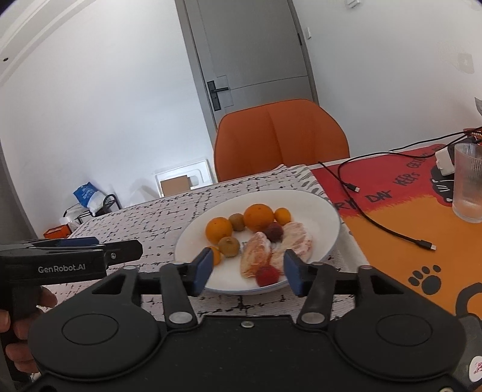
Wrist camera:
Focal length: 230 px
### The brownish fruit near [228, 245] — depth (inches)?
around 10.8 in

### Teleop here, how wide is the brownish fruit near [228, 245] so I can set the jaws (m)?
around 0.027 m

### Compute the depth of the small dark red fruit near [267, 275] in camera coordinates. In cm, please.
around 21.5 cm

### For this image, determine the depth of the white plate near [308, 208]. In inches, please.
around 12.0 in

